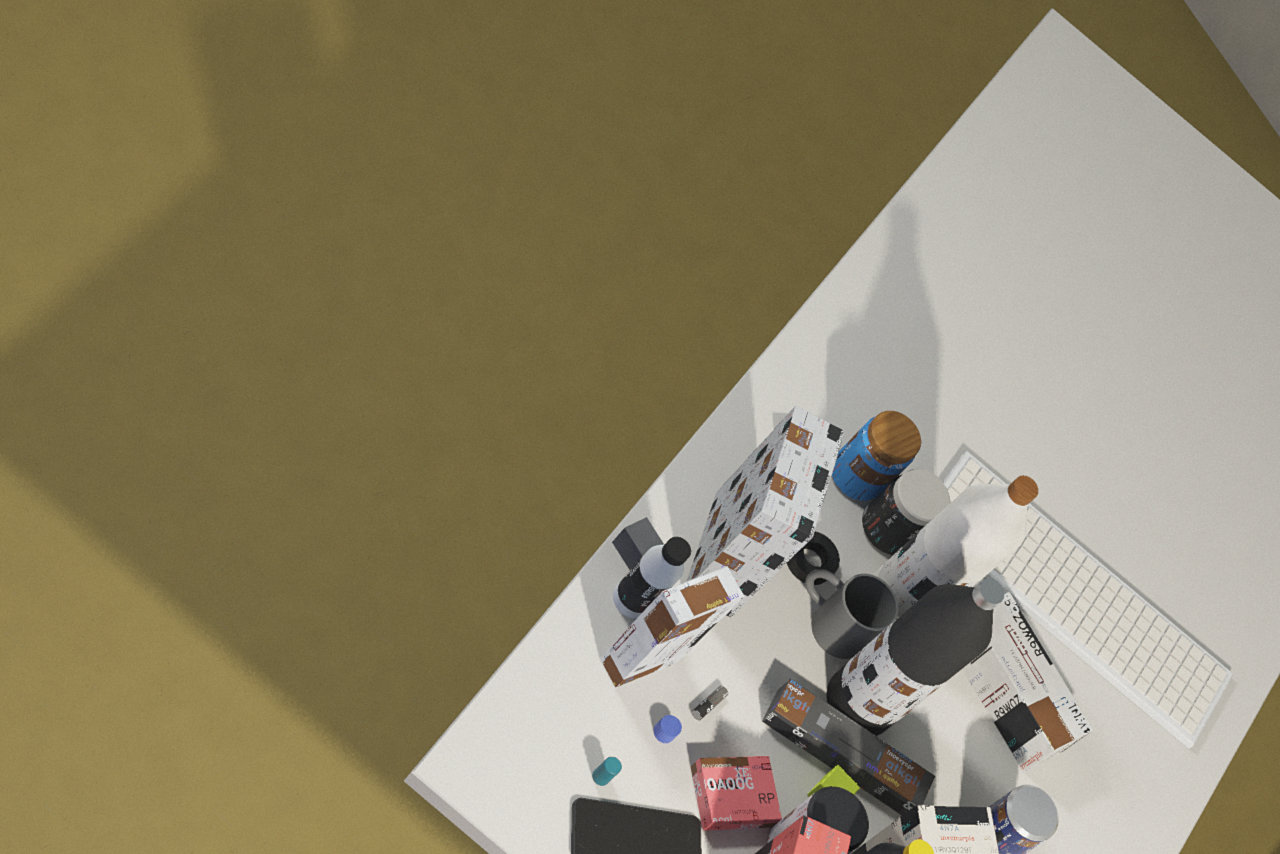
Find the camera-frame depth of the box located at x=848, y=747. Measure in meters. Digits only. 2.88
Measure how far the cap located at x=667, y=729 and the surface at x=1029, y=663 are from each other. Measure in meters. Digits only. 0.46
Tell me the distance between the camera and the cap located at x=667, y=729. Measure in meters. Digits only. 2.82
